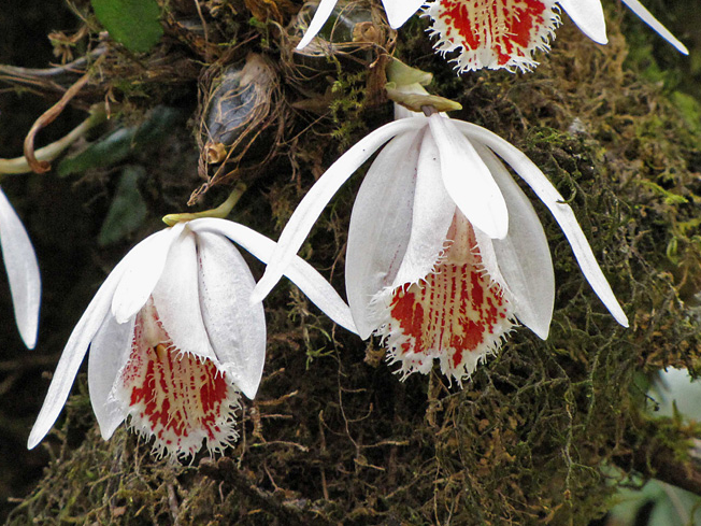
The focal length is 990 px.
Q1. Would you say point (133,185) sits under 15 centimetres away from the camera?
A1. no

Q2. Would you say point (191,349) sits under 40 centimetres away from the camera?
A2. yes

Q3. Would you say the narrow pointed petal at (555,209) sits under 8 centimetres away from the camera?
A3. no

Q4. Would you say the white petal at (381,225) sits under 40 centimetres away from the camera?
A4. yes

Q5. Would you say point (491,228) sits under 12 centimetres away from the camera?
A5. no

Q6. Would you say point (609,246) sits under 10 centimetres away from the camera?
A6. no

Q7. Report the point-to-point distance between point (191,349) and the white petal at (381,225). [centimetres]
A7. roughly 4.3 centimetres

